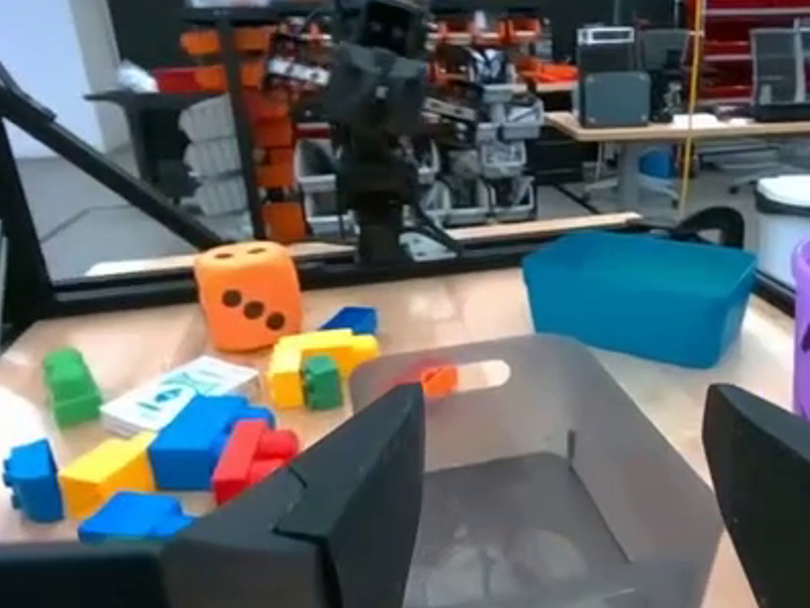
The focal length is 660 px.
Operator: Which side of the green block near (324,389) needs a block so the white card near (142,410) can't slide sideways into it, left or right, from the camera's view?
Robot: left
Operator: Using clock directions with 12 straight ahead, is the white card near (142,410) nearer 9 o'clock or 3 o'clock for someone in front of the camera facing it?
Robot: 3 o'clock
